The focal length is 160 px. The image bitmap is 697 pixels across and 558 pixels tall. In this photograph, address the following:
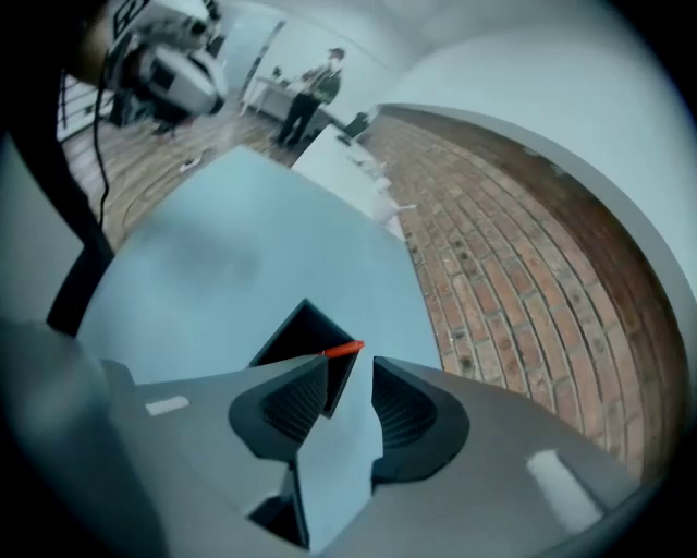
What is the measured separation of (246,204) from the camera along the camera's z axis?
0.31m

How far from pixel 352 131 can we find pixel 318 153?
6.224ft

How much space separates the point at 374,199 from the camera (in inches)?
31.30

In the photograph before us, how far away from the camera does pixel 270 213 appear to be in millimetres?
339

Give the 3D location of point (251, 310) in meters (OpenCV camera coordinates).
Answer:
(-0.153, 0.053, 0.222)

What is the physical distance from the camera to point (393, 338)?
0.38 metres

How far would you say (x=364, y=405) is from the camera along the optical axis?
9.59 inches

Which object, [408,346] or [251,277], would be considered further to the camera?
[408,346]

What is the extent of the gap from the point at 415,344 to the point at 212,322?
45.5 centimetres

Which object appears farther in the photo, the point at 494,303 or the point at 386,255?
the point at 386,255

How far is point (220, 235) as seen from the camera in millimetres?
240

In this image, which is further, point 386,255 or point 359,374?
point 386,255

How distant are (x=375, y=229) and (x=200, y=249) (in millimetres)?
553

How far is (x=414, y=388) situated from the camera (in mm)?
64

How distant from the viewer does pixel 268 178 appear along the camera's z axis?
15.42 inches

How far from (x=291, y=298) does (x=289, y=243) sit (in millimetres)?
123

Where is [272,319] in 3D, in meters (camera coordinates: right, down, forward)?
(-0.124, 0.070, 0.236)

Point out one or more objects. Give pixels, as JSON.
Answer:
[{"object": "holder", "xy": [293, 334]}, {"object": "person", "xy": [310, 93]}]
